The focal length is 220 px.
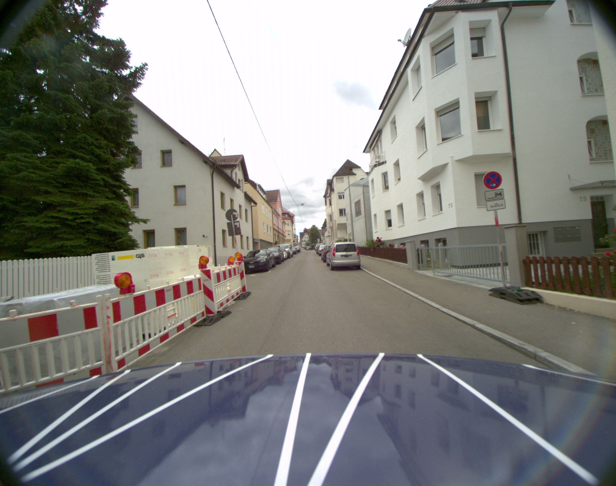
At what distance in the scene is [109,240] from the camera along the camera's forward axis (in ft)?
24.7

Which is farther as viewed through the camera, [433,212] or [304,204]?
[304,204]

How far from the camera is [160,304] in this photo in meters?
3.64

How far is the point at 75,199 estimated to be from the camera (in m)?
6.99

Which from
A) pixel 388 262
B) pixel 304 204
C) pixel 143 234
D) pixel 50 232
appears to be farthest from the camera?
pixel 304 204

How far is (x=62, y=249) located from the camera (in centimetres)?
632

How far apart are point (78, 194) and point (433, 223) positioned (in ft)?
48.3

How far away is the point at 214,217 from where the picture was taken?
14.9 m

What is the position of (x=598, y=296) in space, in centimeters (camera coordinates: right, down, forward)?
(540, 95, 404)

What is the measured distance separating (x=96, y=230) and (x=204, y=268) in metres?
3.88

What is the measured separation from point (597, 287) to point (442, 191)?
7.20 metres

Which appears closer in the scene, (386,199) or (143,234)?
(143,234)

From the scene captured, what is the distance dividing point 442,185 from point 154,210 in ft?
56.7

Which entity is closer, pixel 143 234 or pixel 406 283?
pixel 406 283

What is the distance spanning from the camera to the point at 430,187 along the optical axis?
11.4 m

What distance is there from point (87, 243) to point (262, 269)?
8.00 m

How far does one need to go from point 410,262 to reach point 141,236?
1663 centimetres

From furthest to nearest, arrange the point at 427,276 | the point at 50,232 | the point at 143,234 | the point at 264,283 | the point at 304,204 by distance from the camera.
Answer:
the point at 304,204 → the point at 143,234 → the point at 264,283 → the point at 427,276 → the point at 50,232

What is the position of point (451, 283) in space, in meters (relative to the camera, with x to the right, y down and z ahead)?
(4.92, 1.31, 7.49)

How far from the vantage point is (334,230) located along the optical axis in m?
44.6

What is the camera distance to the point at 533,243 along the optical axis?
9734mm

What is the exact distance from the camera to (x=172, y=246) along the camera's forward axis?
47.2 ft

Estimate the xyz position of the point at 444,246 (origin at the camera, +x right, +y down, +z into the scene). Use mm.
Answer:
(7025, 51, 11208)
